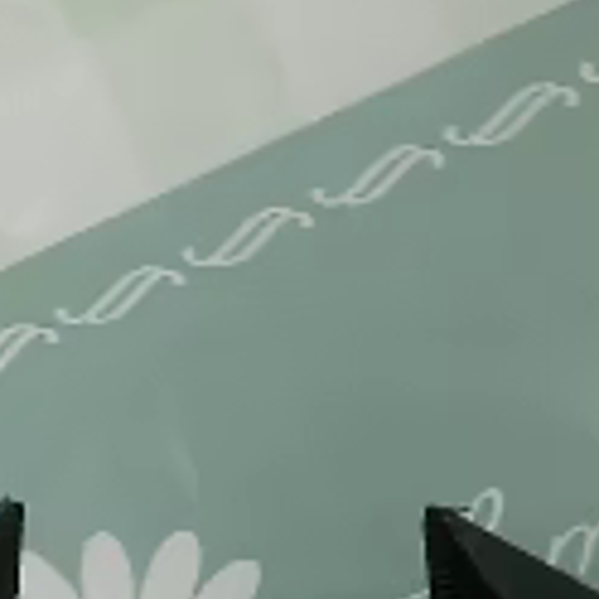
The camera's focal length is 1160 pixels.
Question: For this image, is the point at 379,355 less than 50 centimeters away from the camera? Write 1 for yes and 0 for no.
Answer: 1

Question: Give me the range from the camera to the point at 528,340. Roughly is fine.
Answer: 30 centimeters

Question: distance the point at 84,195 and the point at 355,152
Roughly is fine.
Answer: 7 centimeters

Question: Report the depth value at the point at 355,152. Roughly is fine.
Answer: 28 centimeters

